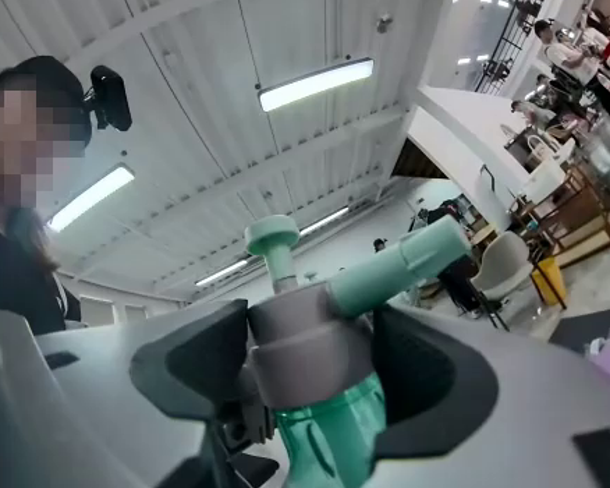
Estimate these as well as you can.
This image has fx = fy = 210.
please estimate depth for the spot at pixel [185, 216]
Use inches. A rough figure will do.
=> It's roughly 101 in from the lens.
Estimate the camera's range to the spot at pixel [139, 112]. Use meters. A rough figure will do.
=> 1.27 m, roughly.
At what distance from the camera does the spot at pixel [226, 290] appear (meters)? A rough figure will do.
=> Its depth is about 5.45 m.
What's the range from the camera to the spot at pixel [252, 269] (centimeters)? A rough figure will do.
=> That's 538 cm.
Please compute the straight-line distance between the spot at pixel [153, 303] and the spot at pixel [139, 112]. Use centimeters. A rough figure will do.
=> Estimated: 431 cm.
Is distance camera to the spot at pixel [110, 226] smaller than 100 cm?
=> No.
